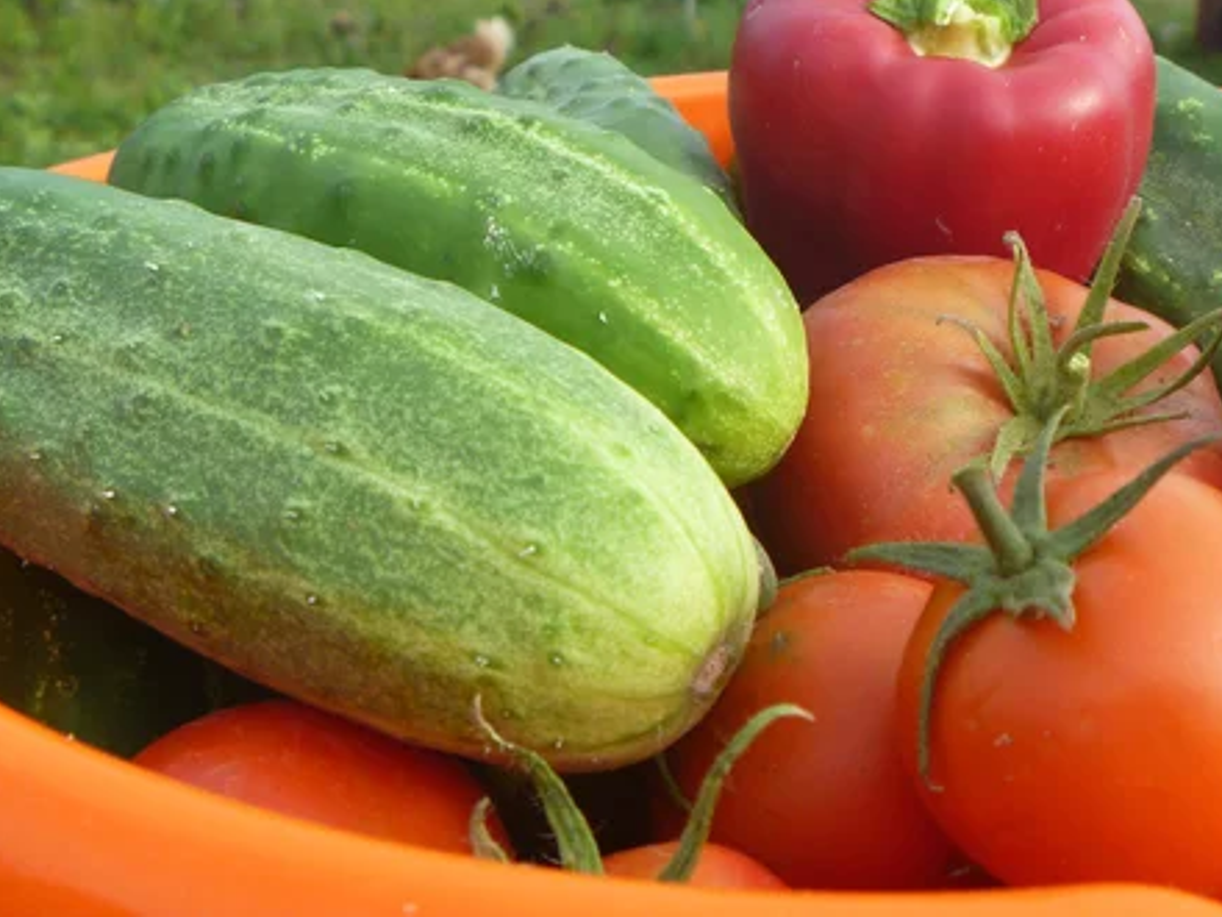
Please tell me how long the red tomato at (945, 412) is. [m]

0.080 m

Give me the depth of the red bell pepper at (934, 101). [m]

0.547 m

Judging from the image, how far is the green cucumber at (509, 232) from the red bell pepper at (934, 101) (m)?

0.097 m

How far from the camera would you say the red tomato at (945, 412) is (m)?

0.499 m

